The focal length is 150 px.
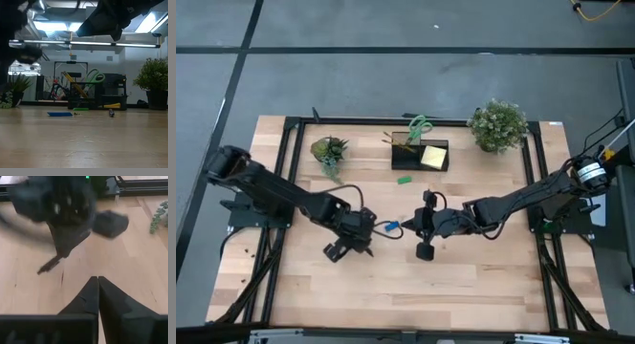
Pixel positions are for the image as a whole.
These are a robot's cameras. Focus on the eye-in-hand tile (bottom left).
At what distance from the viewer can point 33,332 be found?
36mm

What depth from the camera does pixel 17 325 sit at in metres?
0.035

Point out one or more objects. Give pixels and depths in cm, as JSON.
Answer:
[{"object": "pen", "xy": [50, 263], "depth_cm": 31.2}]

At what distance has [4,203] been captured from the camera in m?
0.448

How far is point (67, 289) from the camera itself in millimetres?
277

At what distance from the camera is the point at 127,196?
1.577 feet

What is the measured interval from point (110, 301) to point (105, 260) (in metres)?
0.252

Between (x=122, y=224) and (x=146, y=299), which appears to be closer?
(x=122, y=224)

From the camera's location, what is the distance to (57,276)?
294 millimetres

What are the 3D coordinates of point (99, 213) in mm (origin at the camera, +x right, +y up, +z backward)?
(19, 57, -186)

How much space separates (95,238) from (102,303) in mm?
286

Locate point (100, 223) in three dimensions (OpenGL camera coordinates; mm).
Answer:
(20, 43, -184)

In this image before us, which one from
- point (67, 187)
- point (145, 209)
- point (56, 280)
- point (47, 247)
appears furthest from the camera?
point (145, 209)

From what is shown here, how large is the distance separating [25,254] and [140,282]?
0.241m

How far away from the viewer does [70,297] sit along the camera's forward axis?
26.8 centimetres

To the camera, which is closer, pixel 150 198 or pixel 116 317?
pixel 116 317

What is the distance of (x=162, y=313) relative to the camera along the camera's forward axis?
0.827ft

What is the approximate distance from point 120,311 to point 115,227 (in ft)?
0.428
